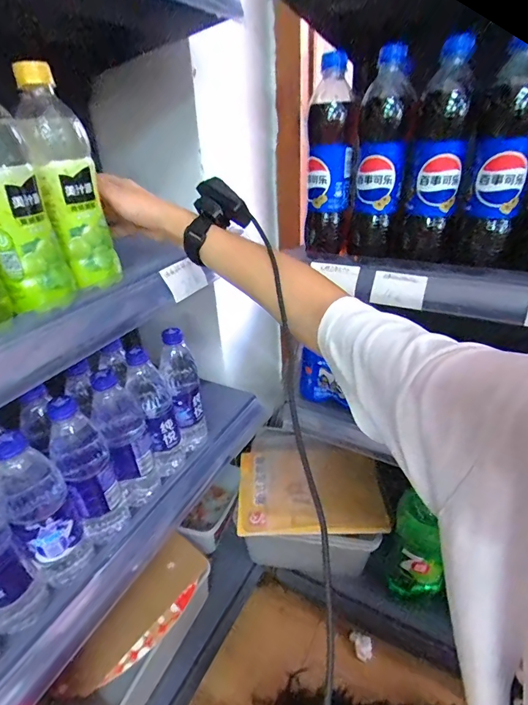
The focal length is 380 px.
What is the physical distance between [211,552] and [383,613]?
38.5 cm

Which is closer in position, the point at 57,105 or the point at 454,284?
the point at 57,105

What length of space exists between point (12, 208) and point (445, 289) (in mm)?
463

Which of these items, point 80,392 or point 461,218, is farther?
point 80,392

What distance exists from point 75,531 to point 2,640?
129 mm

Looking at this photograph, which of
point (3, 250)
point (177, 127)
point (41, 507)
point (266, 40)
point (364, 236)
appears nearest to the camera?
point (3, 250)

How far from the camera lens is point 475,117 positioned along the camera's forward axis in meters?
0.414

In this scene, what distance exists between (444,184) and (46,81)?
420 mm

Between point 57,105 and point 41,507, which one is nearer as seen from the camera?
point 57,105

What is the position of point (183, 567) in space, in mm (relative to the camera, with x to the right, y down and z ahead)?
(-163, 434, 767)

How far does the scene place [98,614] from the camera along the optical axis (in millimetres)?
721

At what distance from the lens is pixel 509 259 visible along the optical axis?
0.469 metres

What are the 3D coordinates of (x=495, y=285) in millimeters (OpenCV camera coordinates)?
(269, -77, 443)

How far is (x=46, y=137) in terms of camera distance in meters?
0.351

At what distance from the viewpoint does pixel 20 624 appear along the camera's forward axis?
0.445 meters

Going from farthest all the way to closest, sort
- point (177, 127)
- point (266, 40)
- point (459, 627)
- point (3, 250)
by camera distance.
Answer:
point (266, 40) > point (177, 127) > point (3, 250) > point (459, 627)

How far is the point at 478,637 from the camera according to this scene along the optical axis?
25.3 centimetres

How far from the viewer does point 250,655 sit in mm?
860

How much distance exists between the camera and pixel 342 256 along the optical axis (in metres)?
0.527

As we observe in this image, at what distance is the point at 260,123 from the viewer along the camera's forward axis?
83.3cm

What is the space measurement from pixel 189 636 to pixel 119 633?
0.164m

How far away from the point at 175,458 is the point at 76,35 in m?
0.687

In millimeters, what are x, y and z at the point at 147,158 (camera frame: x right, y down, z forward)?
(-221, -369, 723)
